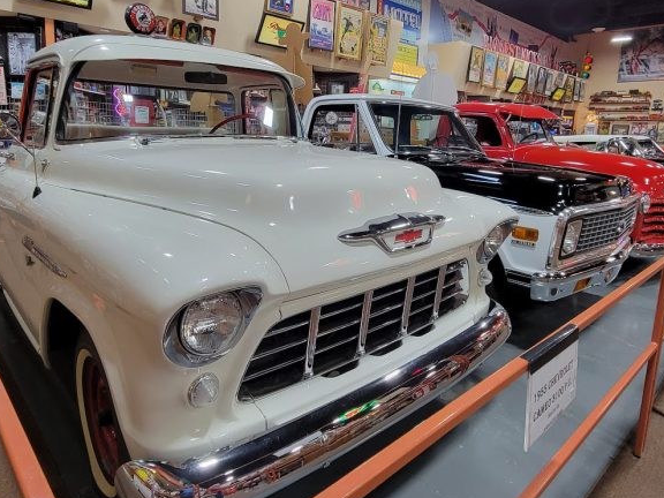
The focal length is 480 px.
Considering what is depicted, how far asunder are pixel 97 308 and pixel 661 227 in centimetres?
485

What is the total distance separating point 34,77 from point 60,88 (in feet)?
2.05

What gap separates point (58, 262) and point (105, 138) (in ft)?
2.78

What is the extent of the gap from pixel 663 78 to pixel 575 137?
1121 cm

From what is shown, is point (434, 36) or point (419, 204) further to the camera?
point (434, 36)

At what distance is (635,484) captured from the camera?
194cm

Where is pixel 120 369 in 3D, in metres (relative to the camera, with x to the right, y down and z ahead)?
(-0.54, 0.31, 1.23)

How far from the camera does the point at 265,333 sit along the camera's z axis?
1.29 metres

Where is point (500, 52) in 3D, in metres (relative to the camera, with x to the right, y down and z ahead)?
(4.75, -5.53, 13.52)

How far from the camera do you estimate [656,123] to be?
49.9ft

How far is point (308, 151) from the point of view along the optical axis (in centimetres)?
224

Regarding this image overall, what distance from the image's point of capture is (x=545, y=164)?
4470 mm

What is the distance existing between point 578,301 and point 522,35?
44.1 feet

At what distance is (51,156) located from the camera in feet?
7.07

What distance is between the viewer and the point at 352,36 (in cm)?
822

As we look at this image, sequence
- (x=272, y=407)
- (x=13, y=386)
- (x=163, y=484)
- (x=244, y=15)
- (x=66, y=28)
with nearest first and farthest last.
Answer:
1. (x=163, y=484)
2. (x=272, y=407)
3. (x=13, y=386)
4. (x=66, y=28)
5. (x=244, y=15)

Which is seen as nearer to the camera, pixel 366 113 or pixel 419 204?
pixel 419 204

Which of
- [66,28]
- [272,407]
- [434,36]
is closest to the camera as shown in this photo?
[272,407]

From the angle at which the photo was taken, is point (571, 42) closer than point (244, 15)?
No

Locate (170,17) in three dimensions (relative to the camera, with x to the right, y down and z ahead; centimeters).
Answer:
(-213, -304, 638)

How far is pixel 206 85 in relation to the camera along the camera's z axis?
2.84 m

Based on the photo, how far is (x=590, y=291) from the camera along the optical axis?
4.12 meters

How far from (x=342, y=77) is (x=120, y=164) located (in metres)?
7.60
